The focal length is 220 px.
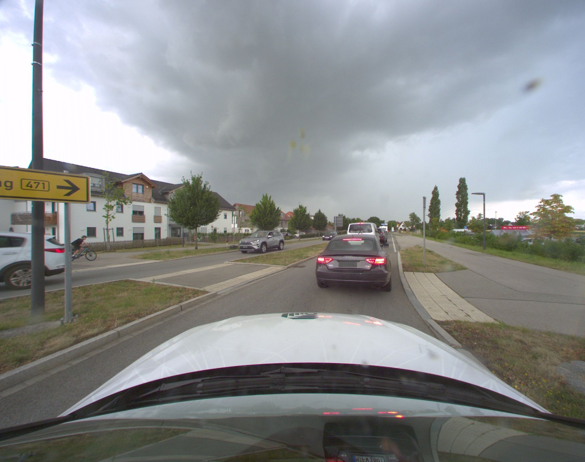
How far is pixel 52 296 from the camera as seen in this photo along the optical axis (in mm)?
5243

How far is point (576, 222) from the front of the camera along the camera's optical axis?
1609 centimetres

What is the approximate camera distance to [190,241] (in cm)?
3482

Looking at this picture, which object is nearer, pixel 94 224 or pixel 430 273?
pixel 430 273

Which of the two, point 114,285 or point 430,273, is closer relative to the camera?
point 114,285

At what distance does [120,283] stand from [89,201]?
12.4ft

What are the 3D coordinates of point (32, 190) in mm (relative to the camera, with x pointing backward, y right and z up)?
(-3239, -3912, 576)

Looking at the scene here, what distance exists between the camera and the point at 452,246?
19207 mm

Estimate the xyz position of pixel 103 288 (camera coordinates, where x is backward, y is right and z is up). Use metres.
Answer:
(-5.79, -5.12, -1.54)

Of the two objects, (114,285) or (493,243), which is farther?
(493,243)

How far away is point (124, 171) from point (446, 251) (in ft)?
53.8

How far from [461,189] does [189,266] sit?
263 feet

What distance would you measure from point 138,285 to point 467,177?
83991 mm

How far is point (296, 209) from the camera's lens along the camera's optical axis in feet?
137

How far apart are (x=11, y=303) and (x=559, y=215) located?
28451mm

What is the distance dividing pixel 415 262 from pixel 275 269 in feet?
19.0

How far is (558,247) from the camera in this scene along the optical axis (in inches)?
530

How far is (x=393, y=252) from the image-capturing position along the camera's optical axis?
550 inches

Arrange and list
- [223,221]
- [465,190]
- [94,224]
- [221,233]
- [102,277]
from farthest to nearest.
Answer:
[465,190] → [223,221] → [221,233] → [94,224] → [102,277]

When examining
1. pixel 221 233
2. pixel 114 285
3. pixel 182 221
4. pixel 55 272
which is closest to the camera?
pixel 114 285

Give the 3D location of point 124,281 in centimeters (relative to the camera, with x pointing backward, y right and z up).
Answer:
(-663, -522, -154)

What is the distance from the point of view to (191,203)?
749 inches

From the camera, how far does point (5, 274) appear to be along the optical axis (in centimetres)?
591
